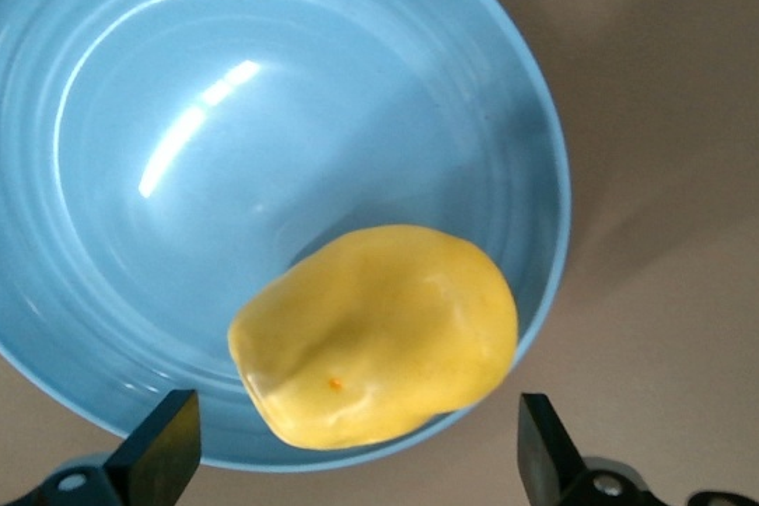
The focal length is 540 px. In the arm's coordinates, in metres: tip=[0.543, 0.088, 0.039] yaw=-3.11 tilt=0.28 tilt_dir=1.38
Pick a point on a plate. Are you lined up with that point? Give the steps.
Plate: pixel (217, 70)
Where the gripper would land: (364, 404)
Offset right in the picture ≈ -0.048 m
Offset up in the picture ≈ 0.094 m
Picture right, in the arm's axes = (cos(yaw), sin(yaw)) = (cos(-3.11), sin(-3.11)) = (-1.000, -0.032)
Picture up, in the arm's axes = (-sin(yaw), cos(yaw)) = (0.032, -1.000)
Move = offset right · picture right + offset up · picture up = -0.048 · (-1.000, -0.032) + 0.094 · (0.032, -1.000) = (0.051, -0.092) m
New position = tip + move = (0.543, 0.088) + (0.051, -0.092) = (0.594, -0.004) m
Distance to move = √(0.051² + (-0.092)²) = 0.105 m
Lined up (within 0.02 m)? 0.105 ≥ 0.02, so no
